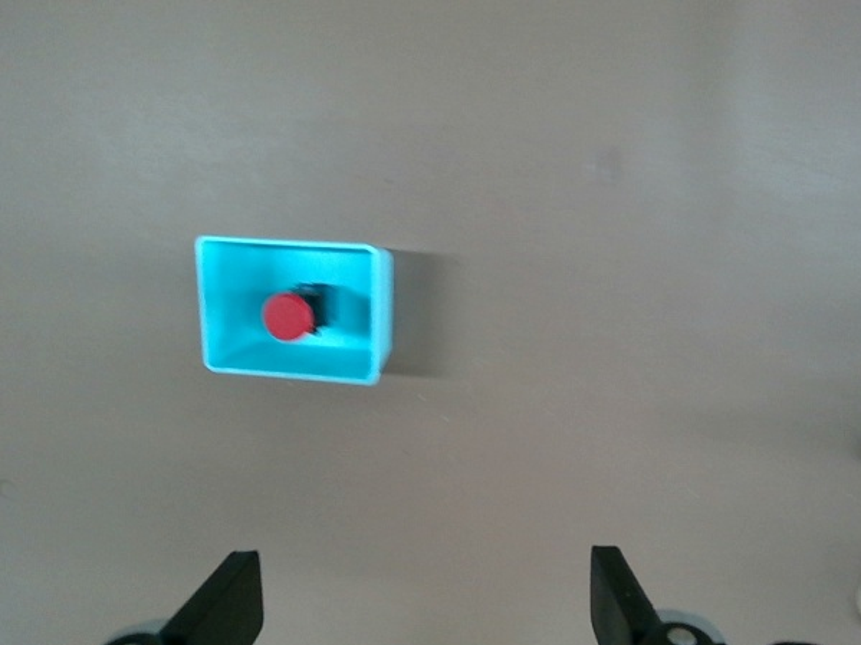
Is my hand over to the left of the red button at pixel [288, 318]? Return a boolean. False
Would going 20 centimetres forward take the gripper's fingertips beyond the red button at pixel [288, 318]? Return a boolean. False
Tell me the move, in the camera's own directions (left/right, up/down, forward/back), that brings the cyan bin at pixel [227, 309] to where the red button at pixel [288, 318] is. (in cm) Positive means right and up and forward. [6.4, -1.0, -4.2]
